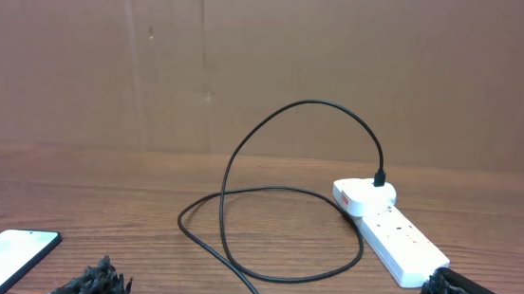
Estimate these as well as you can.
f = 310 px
distance camera to the phone:
35 centimetres
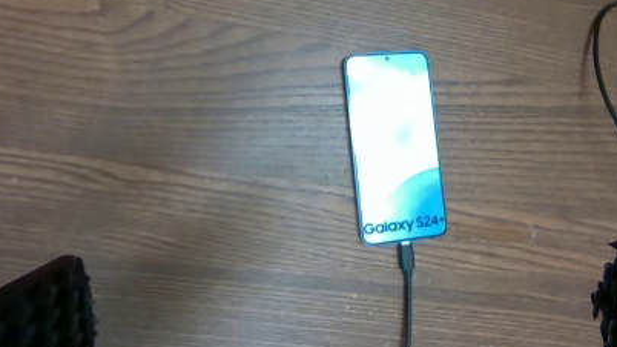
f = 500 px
distance camera to the phone:
42 centimetres
